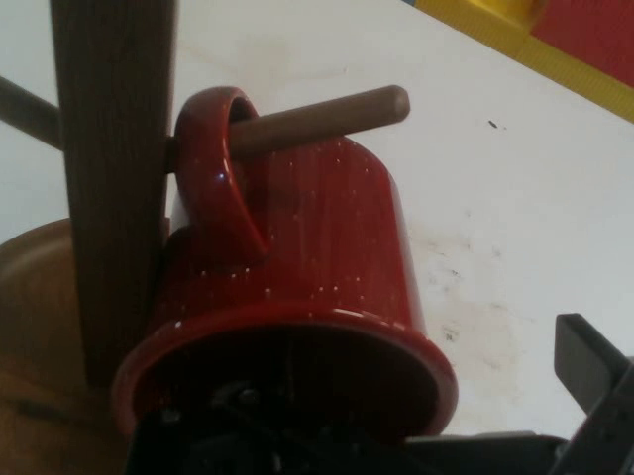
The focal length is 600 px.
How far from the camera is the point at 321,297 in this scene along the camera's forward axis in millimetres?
159

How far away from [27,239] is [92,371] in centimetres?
8.3

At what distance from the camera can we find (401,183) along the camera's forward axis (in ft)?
1.294

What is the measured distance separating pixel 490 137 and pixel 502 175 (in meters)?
0.040

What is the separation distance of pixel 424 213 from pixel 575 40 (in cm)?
50.5

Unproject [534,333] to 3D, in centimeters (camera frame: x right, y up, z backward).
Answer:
(12.3, -5.6, -34.4)

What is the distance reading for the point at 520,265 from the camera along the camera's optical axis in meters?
0.375

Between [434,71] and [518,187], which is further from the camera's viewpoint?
[434,71]

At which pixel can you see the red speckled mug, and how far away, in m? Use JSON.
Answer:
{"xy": [297, 268], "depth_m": 0.165}

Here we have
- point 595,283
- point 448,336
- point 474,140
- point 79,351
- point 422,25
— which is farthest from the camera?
point 422,25

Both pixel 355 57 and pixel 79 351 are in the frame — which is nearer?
pixel 79 351

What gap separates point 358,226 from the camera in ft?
0.602

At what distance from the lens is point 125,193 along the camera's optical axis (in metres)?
0.160

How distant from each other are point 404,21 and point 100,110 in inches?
17.02

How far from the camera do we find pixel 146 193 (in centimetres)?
16.1

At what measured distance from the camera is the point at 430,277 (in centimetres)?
35.1

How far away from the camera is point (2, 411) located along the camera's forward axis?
0.235 metres

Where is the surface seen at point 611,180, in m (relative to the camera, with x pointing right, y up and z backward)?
(0.220, 0.042, -0.452)
